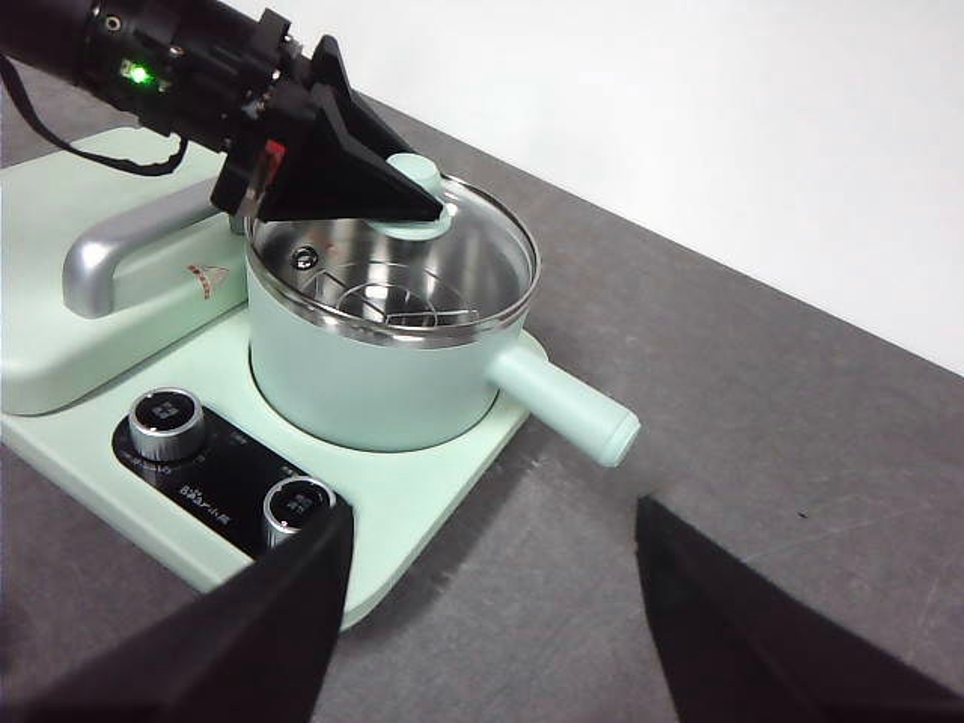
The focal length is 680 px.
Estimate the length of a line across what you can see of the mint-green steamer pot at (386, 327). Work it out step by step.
Physical size: about 15.6 cm
Edges: (436, 442), (453, 178)
Size in pixels = sqrt((453 - 436)^2 + (442 - 178)^2) = 265 px
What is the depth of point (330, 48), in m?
0.323
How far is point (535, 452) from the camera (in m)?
0.469
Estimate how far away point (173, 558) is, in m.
0.311
